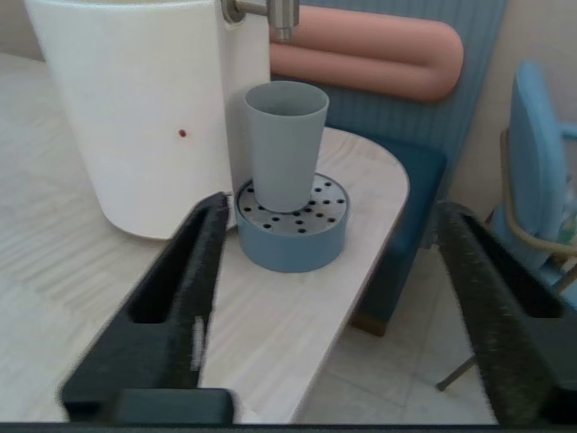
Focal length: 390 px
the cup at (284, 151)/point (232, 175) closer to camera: cup at (284, 151)
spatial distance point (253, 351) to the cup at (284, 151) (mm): 177
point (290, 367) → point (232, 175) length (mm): 200
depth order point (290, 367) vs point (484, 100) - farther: point (484, 100)
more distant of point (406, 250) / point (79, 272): point (406, 250)
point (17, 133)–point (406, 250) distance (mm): 806
